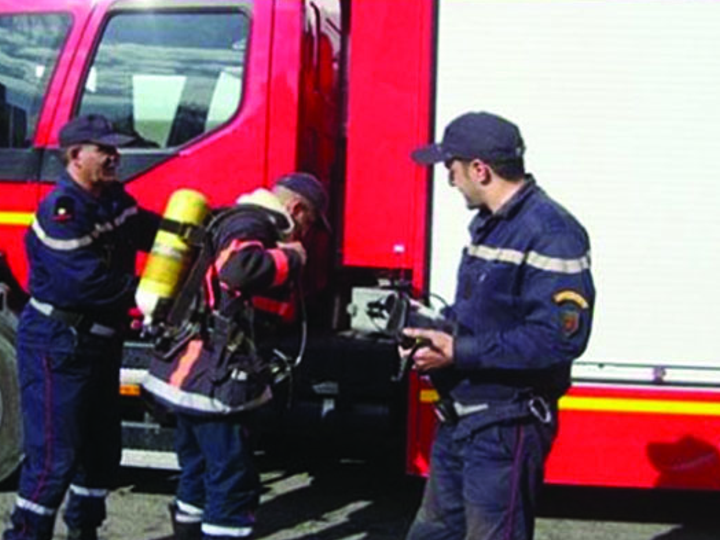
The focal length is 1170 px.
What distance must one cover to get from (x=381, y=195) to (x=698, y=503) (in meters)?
2.31

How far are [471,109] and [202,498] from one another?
1.90m

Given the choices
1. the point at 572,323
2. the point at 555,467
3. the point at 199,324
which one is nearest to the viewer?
the point at 572,323

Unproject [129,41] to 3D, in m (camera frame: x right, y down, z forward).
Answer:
(-1.04, -1.03, 5.23)

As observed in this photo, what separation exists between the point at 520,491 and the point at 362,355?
1.94 meters

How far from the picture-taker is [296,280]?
4.16 metres

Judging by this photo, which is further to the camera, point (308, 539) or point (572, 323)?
point (308, 539)

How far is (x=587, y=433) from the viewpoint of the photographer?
482 centimetres

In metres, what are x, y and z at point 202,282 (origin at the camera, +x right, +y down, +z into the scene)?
(-0.54, 0.04, 4.03)

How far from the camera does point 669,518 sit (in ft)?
18.2

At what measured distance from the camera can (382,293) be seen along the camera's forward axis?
494 centimetres

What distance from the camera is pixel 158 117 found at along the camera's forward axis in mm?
5229

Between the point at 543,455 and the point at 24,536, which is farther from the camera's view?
the point at 24,536

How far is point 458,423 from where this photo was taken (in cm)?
336

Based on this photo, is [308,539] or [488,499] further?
[308,539]

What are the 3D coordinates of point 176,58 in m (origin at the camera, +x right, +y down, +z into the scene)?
(-0.82, -0.94, 5.19)

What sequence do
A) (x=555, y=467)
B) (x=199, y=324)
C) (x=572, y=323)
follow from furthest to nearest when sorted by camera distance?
(x=555, y=467), (x=199, y=324), (x=572, y=323)

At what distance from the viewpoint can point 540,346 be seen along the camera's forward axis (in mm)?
3094

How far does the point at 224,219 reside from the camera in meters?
4.04

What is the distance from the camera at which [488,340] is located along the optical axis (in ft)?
10.3

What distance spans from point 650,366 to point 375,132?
148 cm

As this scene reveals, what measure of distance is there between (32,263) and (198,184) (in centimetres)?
101

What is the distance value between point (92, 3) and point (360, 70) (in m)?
1.30
